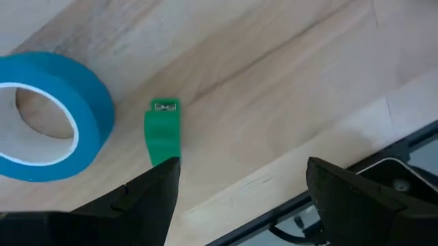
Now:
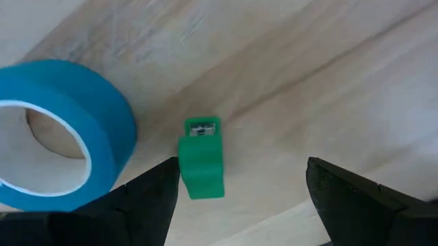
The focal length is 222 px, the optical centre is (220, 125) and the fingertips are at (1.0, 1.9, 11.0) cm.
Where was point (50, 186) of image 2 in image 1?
[40, 157]
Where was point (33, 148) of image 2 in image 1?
[22, 129]
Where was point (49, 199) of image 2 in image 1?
[39, 168]
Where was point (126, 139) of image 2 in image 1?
[107, 118]
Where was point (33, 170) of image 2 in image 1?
[25, 146]
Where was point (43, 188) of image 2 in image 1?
[33, 158]
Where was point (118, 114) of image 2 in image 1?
[100, 97]
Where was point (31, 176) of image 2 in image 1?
[22, 149]
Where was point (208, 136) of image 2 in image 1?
[170, 111]
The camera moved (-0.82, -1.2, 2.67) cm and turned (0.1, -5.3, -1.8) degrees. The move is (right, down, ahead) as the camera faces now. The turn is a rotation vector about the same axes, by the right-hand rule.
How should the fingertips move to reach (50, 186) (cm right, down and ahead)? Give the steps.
In image 1: (40, 157)
Lens distortion: small
Without the rotation = (40, 157) rotated by (-0.1, 5.3, 1.8) degrees = (71, 150)
Disparity in y = 150 - 186 = -36 px
Pixels from centre = 150 - 125 = 25 px
Depth = (focal length × move down - pixels from centre × move ahead) / disparity = (222 × (-1.2) - 25 × 2.67) / (-36) = (-266.4 - 66.75) / (-36) = -333.15 / (-36) = 9.3 cm
Right of the camera = (x - centre x) × depth / focal length = (50 - 220) × 9.3 / 222 = -7.1 cm
Down from the camera = (y - centre y) × depth / focal length = (186 - 125) × 9.3 / 222 = 2.6 cm
Offset = (right, down, depth) - fingertips = (-7.1, 2.6, 9.3) - (1.0, 1.9, 11.0) = (-8.1, 0.7, -1.7) cm
If I closed now, would that point be between the fingertips? no
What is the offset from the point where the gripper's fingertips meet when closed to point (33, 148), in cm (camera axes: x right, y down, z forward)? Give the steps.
In image 1: (22, 129)
Lens distortion: small
Without the rotation = (22, 129) rotated by (-0.1, 5.3, 1.8) degrees = (56, 124)
Disparity in y = 124 - 148 = -24 px
Pixels from centre = 124 - 125 = -1 px
Depth = (focal length × move down - pixels from centre × move ahead) / disparity = (222 × (-1.2) - (-1) × 2.67) / (-24) = (-266.4 - (-2.67)) / (-24) = -263.73 / (-24) = 11.0 cm
Right of the camera = (x - centre x) × depth / focal length = (33 - 220) × 11.0 / 222 = -9.3 cm
Down from the camera = (y - centre y) × depth / focal length = (148 - 125) × 11.0 / 222 = 1.1 cm
Offset = (right, down, depth) - fingertips = (-9.3, 1.1, 11.0) - (1.0, 1.9, 11.0) = (-10.3, -0.8, 0.0) cm
If I closed now, would that point be between the fingertips? no
